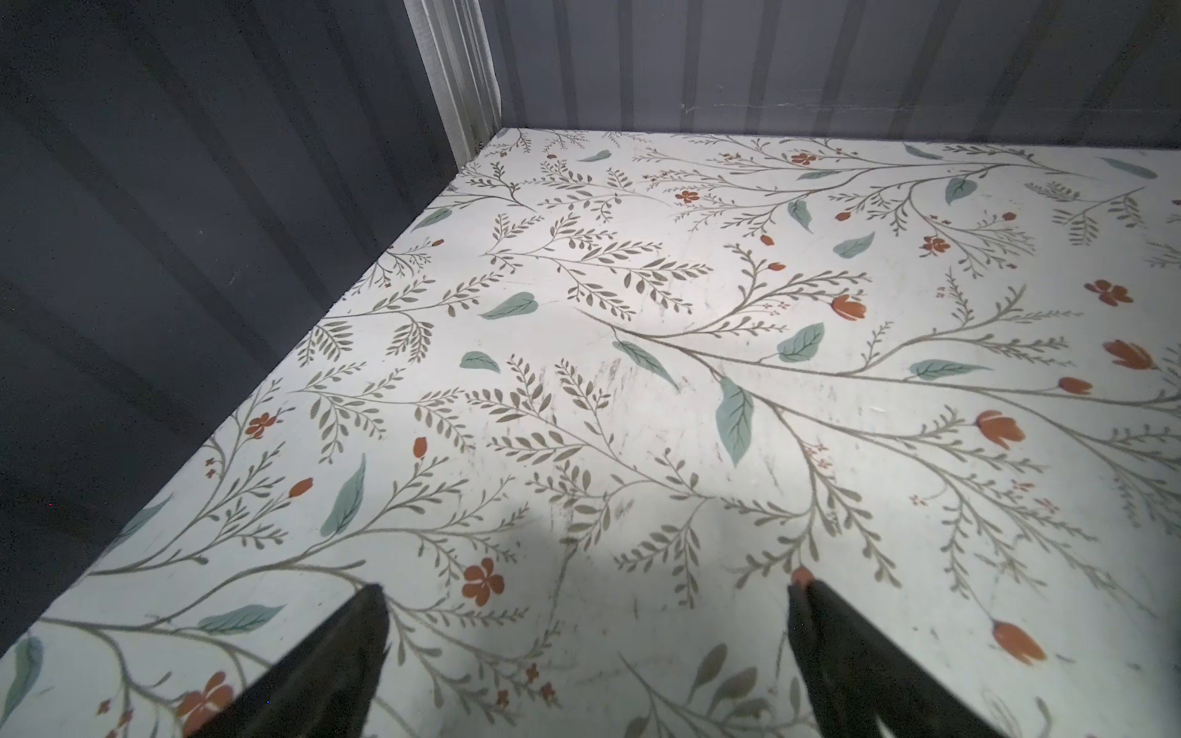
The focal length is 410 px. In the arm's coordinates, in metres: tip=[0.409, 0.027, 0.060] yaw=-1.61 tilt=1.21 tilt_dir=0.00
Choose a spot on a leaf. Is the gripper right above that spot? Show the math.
Leaf: at (350, 493)
Where the gripper would land: (603, 653)
Offset right in the picture ≈ -0.103 m
Offset up in the picture ≈ 0.056 m
Picture right, in the arm's axes = (cos(yaw), sin(yaw)) = (cos(-1.61), sin(-1.61)) = (-0.039, -0.999)
Picture up, in the arm's axes = (-sin(yaw), cos(yaw)) = (0.999, -0.039)
Move = offset right × picture right + offset up × picture up = -0.103 × (-0.039, -0.999) + 0.056 × (0.999, -0.039) = (0.060, 0.101) m
New position = tip + move = (0.409, 0.027) + (0.060, 0.101) = (0.469, 0.128) m
Length of the move = √(0.060² + 0.101²) = 0.117 m
Lined up (within 0.02 m)? 0.117 ≥ 0.02, so no
